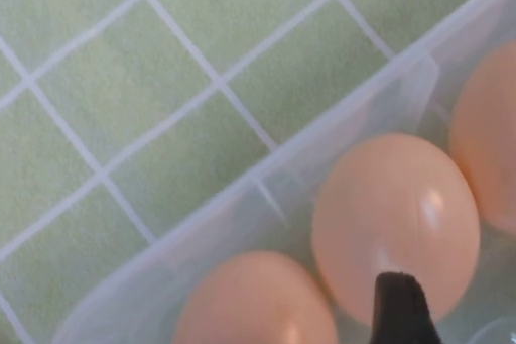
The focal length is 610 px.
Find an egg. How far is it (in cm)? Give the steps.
Pixel: (395, 225)
Edges: (312, 234), (478, 222)
Size in pixels = sqrt((478 - 312)^2 + (234 - 222)^2) = 166 px
Actual size: about 4.1 cm
Depth = focal length * actual size / size in pixels = 610 * 4.1 / 166 = 15.1 cm
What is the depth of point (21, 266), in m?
0.192
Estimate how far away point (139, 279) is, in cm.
18.8
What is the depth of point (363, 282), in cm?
14.6
